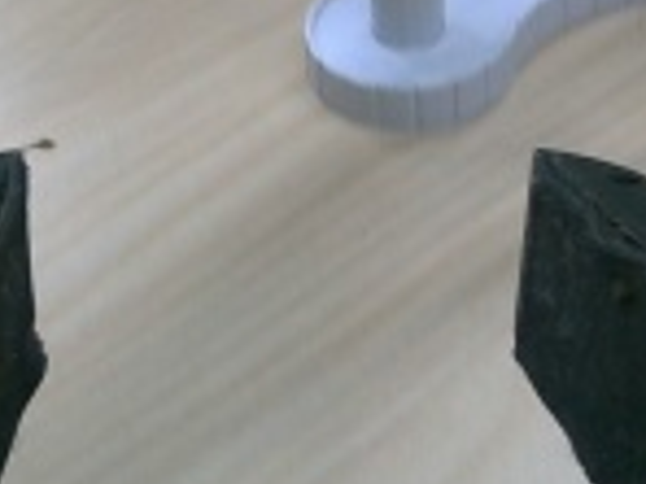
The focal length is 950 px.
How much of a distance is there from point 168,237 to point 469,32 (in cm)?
9.9

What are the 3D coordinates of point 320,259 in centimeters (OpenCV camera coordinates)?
(-0.1, 0.4, 23.5)

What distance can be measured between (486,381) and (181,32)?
15.2cm

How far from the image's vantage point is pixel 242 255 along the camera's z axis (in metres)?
0.237

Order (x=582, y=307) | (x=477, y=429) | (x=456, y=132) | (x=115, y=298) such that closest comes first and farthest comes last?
(x=582, y=307) → (x=477, y=429) → (x=115, y=298) → (x=456, y=132)

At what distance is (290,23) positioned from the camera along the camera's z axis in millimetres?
294

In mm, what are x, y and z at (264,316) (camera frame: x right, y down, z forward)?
(-15, 17, 226)

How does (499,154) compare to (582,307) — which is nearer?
(582,307)

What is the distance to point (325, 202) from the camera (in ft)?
0.807

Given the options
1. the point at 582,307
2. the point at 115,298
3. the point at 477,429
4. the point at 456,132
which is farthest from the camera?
the point at 456,132

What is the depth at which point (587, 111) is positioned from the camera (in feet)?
0.844

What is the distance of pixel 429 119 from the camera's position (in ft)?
0.841

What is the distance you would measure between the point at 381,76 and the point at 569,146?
0.167ft

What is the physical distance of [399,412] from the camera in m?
0.207

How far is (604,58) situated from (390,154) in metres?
0.067

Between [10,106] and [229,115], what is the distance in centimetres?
7.1

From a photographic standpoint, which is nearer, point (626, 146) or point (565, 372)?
point (565, 372)

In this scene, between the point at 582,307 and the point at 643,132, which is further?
the point at 643,132

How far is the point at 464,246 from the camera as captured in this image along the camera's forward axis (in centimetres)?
23.3

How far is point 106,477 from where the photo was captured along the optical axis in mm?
203

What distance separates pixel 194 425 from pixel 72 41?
0.150 metres

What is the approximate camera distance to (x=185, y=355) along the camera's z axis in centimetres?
22.0

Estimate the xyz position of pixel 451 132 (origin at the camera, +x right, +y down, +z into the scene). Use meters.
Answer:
(0.033, -0.030, 0.257)
